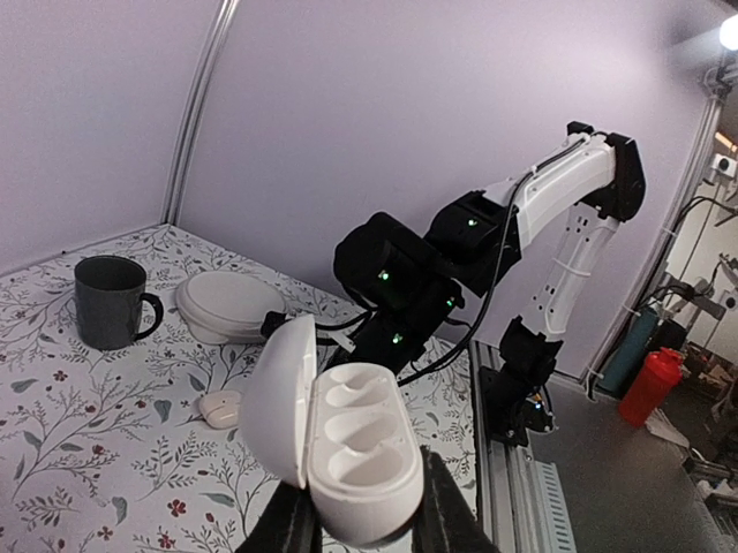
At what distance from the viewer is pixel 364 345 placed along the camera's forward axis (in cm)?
36.7

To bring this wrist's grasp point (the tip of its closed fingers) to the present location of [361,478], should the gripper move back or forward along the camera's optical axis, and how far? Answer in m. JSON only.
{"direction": "back", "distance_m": 0.022}

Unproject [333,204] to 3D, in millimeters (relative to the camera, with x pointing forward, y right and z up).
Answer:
(770, -63, 132)

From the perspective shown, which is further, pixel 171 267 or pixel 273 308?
pixel 171 267

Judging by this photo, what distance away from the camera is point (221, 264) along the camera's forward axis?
28.53 inches

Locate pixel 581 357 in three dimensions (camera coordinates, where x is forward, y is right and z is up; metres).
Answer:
(0.753, 0.469, -0.188)

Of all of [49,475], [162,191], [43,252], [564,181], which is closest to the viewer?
[49,475]

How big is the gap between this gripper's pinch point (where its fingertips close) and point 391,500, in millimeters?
29

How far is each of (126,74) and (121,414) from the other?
1.831 ft

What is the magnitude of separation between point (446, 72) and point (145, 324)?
2.147 ft

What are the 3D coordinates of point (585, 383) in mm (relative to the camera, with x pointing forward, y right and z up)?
(746, 480, -245)

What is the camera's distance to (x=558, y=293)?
19.19 inches

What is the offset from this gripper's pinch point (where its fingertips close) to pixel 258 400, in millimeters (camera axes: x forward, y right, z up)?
(-10, -25, 22)

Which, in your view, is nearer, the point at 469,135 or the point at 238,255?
the point at 469,135

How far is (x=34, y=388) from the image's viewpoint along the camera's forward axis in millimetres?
292

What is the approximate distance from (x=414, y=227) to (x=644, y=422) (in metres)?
0.651

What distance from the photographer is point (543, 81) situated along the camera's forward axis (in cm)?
62.1

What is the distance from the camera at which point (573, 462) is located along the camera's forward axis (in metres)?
0.493

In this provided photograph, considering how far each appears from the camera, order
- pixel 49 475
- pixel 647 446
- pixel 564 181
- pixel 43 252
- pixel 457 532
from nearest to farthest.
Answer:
pixel 457 532 < pixel 49 475 < pixel 564 181 < pixel 43 252 < pixel 647 446

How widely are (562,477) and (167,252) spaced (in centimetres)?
75.9

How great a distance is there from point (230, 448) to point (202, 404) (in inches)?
2.14

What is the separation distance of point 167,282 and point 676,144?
982 millimetres

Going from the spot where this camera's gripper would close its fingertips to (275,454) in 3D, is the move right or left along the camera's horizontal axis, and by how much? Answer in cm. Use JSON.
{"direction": "left", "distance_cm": 1.9}

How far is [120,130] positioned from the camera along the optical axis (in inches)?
23.23

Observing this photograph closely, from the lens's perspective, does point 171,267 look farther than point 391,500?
Yes

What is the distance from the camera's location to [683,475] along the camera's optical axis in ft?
1.684

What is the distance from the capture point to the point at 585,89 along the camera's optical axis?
607mm
